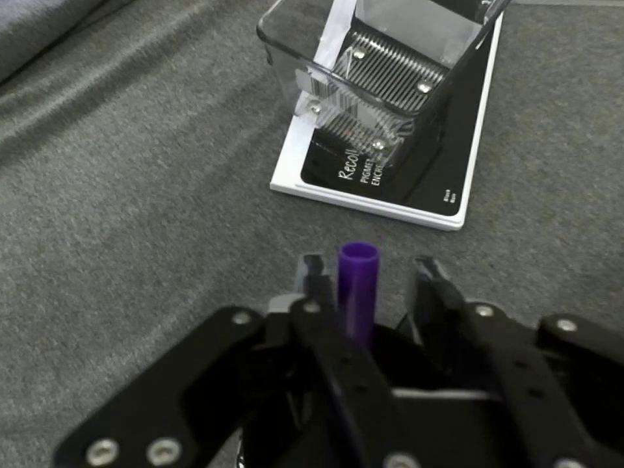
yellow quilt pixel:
Not in frame.
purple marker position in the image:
(358, 286)
